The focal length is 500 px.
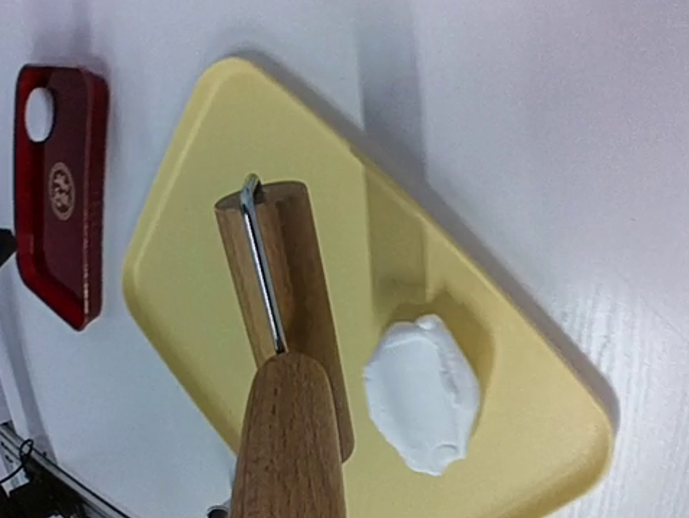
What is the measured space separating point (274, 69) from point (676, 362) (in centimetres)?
24.9

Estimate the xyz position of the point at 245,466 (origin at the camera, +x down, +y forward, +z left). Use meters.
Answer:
(0.044, 0.098, 0.020)

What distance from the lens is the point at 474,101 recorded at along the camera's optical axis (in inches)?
8.29

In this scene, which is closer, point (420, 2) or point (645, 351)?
point (645, 351)

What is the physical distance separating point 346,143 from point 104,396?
1.227 ft

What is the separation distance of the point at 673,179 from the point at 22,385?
2.550ft

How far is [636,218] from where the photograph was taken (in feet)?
0.597

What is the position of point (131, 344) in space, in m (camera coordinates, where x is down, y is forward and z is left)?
(0.073, 0.398, 0.183)

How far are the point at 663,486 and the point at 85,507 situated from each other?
652 mm

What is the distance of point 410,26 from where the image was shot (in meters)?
0.218

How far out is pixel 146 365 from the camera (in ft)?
1.287

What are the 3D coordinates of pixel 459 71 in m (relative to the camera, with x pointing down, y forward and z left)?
(-0.084, 0.211, -0.053)

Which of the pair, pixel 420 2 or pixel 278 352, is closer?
pixel 278 352

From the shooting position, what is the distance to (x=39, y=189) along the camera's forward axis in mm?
449

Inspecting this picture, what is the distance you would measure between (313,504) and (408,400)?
0.507 feet

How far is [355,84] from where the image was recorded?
241 mm

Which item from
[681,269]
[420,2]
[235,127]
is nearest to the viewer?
[681,269]

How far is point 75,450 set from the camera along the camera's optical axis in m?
0.536

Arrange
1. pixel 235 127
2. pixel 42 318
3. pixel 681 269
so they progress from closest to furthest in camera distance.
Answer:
pixel 681 269 < pixel 235 127 < pixel 42 318

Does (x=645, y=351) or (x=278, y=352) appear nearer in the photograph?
(x=278, y=352)

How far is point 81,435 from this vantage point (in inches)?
20.15

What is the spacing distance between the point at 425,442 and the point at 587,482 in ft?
0.278

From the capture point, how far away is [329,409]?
120 mm
